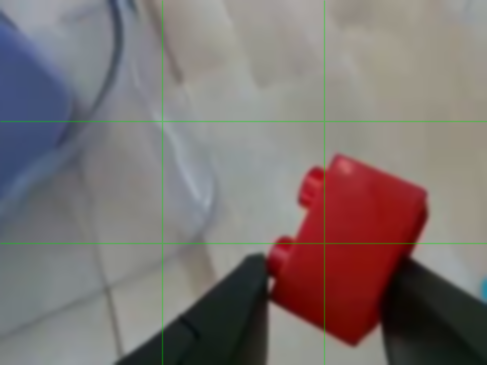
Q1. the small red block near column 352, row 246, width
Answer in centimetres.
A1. Probably around 1.9 centimetres.

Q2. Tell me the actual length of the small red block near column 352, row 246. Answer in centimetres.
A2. 3.2 centimetres end to end.

